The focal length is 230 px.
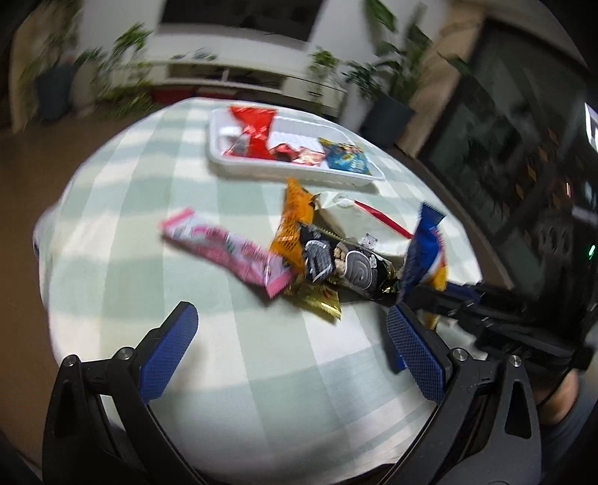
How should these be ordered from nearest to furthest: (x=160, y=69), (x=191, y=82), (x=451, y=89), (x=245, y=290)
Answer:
(x=245, y=290) < (x=160, y=69) < (x=191, y=82) < (x=451, y=89)

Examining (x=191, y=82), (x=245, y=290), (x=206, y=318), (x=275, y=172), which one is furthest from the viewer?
(x=191, y=82)

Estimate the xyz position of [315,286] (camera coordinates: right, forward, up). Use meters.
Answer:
(0.019, 0.185, -0.040)

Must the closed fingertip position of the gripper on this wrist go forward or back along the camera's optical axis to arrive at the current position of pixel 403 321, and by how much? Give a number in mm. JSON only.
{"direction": "back", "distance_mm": 37}

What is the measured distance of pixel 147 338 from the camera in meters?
0.073

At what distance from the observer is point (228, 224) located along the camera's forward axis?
221 millimetres

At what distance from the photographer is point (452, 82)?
1565 millimetres

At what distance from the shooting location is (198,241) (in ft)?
0.585

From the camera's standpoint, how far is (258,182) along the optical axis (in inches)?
11.07

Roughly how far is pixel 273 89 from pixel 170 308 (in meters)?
1.950

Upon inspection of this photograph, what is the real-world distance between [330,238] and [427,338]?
113 mm

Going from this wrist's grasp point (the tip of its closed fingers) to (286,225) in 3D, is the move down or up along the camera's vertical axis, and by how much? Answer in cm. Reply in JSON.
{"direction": "up", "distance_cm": 4.7}

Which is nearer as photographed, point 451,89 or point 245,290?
point 245,290

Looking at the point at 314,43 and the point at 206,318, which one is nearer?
the point at 206,318

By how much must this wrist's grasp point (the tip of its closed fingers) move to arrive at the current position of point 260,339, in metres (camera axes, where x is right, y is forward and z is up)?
(-0.023, 0.025, -0.039)

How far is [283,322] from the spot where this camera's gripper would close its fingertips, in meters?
0.051

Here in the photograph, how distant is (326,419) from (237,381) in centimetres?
7.0

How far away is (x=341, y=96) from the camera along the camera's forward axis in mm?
1718

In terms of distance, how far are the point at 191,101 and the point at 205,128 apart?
176 millimetres

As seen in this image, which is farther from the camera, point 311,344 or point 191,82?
point 191,82

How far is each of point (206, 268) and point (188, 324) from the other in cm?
8.6

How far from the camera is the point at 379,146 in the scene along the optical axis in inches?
83.19

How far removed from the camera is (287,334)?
0.165m

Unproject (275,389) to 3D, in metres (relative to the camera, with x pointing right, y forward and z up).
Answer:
(-0.012, 0.133, -0.104)

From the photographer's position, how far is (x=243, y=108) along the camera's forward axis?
312 mm

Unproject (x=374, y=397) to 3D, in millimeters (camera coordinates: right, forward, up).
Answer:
(65, 142, -127)

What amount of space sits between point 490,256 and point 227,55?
2.971m
